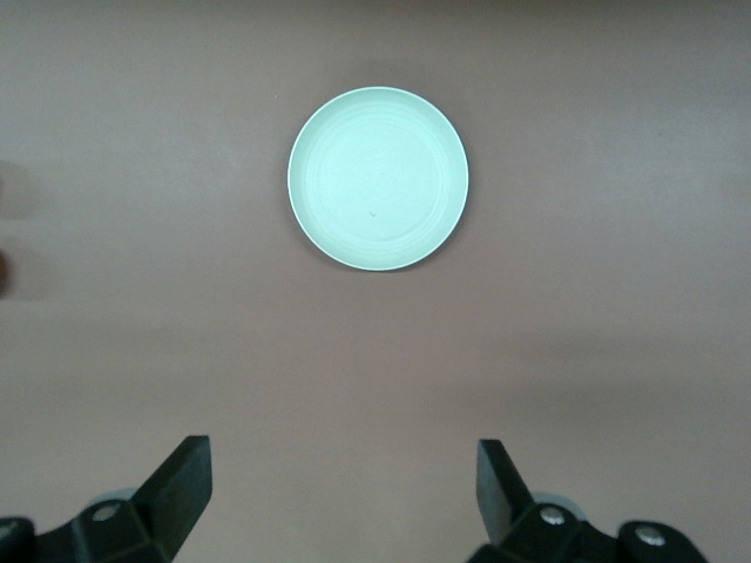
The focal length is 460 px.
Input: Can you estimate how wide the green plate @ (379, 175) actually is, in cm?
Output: Probably around 22.6 cm.
